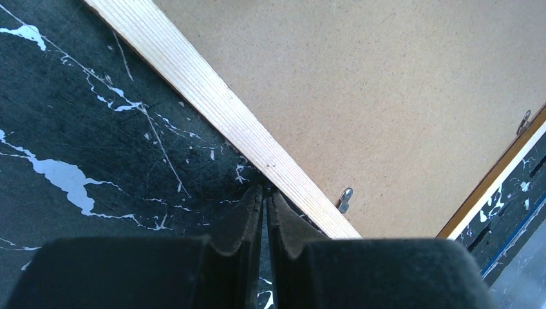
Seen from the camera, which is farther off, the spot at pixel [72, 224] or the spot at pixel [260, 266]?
The spot at pixel [260, 266]

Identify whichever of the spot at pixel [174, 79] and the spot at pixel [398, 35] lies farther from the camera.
The spot at pixel [398, 35]

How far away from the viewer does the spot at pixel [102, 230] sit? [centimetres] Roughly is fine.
12 centimeters

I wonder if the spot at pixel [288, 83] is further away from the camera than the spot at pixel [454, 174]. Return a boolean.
False

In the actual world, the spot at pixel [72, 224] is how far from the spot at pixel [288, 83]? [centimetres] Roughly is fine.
11 centimeters

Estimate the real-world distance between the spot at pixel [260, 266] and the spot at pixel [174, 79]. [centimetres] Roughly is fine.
12 centimeters

